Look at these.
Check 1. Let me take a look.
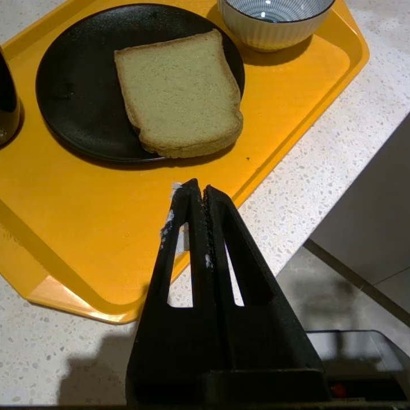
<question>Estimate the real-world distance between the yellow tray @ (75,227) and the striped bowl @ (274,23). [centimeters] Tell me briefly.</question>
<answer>It's about 25.7 centimetres.</answer>
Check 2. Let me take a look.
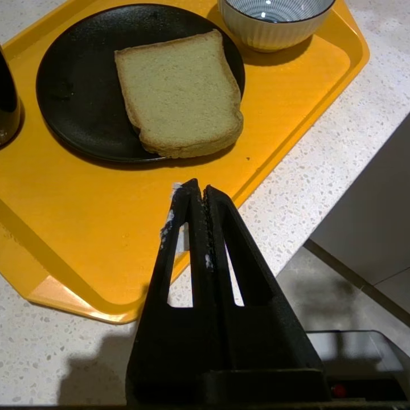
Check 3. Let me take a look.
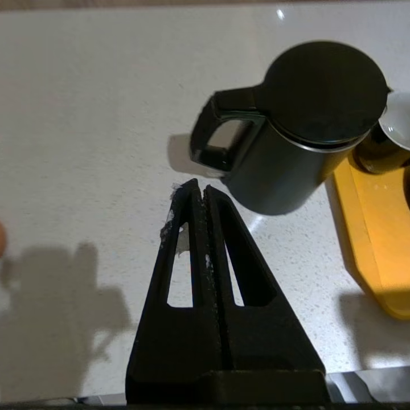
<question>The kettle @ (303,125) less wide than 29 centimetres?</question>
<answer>yes</answer>
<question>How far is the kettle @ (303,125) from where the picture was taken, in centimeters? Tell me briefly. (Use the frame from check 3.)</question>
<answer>Estimated at 35.8 centimetres.</answer>
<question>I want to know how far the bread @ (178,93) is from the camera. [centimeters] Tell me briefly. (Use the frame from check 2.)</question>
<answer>Roughly 34.7 centimetres from the viewpoint.</answer>
